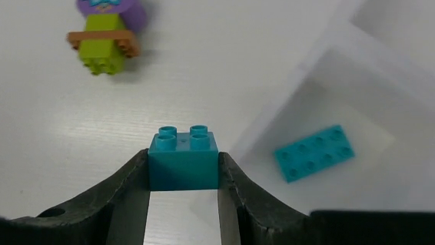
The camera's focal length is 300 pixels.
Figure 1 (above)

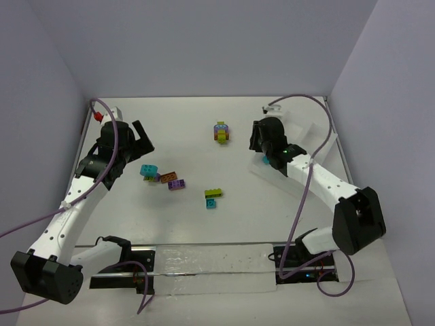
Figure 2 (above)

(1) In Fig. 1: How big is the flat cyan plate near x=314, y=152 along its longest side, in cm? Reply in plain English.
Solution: At full length, the flat cyan plate near x=314, y=152 measures close to 6.4 centimetres.
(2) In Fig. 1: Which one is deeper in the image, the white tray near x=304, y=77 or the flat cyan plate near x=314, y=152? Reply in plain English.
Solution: Of the pair the flat cyan plate near x=314, y=152 and the white tray near x=304, y=77, the one farther out is the flat cyan plate.
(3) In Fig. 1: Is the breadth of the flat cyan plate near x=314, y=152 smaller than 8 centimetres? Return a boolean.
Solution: true
